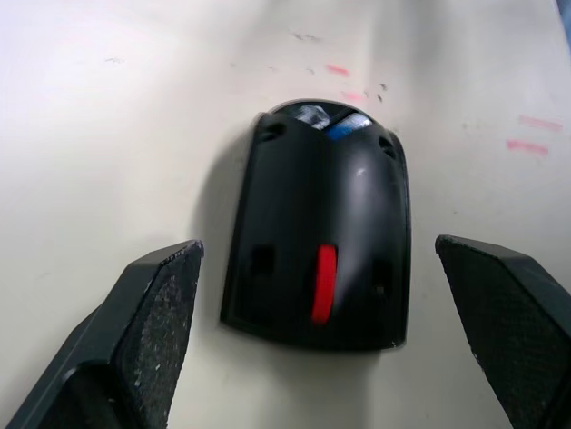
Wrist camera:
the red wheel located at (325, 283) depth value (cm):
10.5
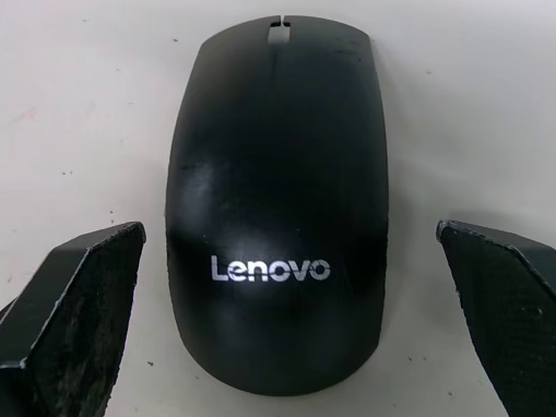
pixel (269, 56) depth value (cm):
12.0
